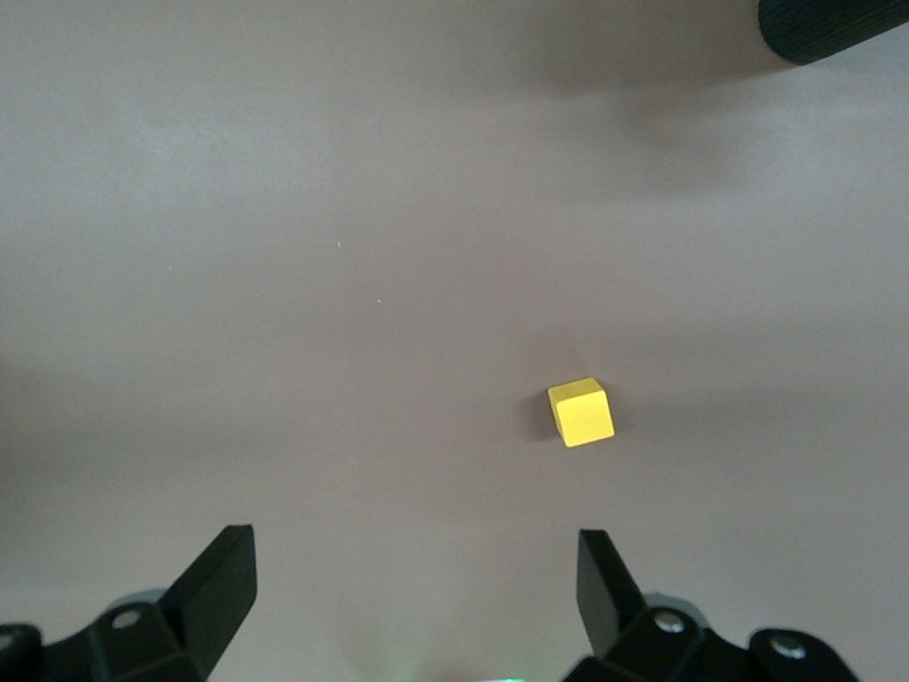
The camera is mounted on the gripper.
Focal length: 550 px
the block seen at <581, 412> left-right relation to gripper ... right
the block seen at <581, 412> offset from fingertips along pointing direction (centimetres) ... 35.6
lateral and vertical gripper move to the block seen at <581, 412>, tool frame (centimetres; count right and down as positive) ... 13.2, 4.8
